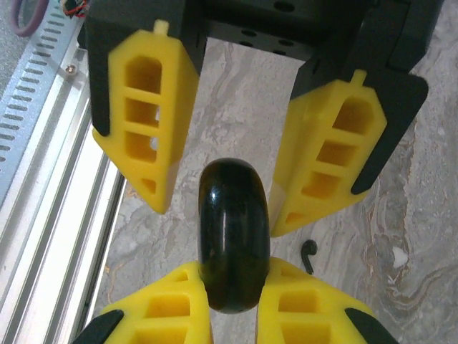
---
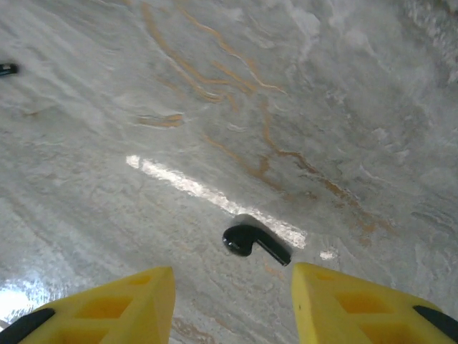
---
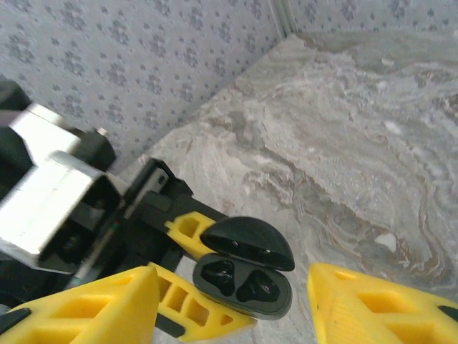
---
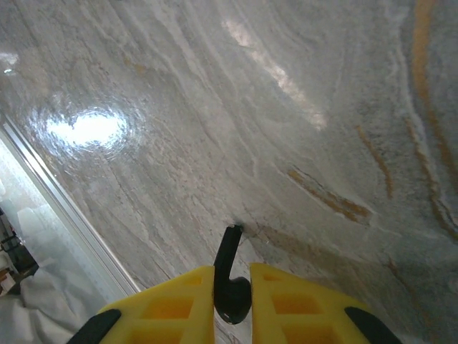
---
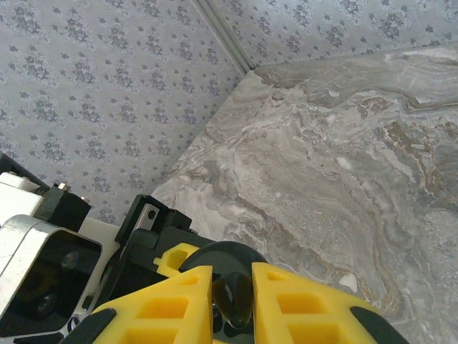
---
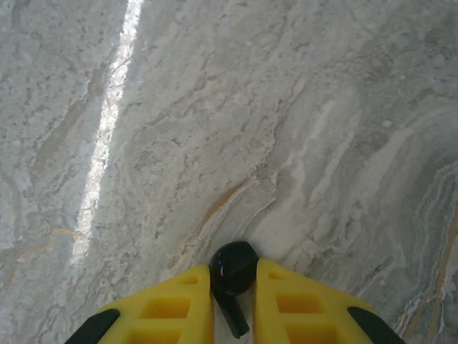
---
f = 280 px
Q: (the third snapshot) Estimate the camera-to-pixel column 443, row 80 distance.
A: 0.408 m
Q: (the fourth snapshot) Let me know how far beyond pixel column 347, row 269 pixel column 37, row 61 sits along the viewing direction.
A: 0.074 m
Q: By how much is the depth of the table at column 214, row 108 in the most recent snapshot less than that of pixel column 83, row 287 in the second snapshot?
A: 0.088 m
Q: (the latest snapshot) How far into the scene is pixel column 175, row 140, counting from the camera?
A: 0.092 m
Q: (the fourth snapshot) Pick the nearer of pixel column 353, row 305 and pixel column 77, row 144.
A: Pixel column 353, row 305
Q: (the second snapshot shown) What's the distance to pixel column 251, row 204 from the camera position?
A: 0.131 m
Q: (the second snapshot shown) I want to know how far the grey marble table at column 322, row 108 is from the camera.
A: 0.111 m
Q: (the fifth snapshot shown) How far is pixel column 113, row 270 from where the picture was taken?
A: 0.159 m
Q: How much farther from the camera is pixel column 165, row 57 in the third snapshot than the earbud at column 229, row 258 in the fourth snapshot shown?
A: 0.566 m
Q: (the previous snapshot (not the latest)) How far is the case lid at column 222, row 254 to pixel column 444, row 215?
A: 0.305 m
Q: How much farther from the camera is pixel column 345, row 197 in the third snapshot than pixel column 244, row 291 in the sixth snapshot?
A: 0.256 m
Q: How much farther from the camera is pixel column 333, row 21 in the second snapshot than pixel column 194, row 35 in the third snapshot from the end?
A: 0.024 m
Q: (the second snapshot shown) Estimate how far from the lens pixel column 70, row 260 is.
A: 0.175 m
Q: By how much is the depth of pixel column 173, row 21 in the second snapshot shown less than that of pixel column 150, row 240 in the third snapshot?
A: 0.057 m
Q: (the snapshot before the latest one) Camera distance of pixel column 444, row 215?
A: 0.305 m
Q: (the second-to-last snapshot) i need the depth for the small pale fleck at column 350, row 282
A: 0.319 m
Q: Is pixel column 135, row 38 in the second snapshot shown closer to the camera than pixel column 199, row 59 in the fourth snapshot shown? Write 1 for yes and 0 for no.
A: 0
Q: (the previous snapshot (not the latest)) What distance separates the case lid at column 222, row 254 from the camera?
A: 0.119 m
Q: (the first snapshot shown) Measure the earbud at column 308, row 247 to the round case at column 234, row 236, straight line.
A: 0.227 m
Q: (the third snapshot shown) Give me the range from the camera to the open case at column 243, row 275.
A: 0.134 m
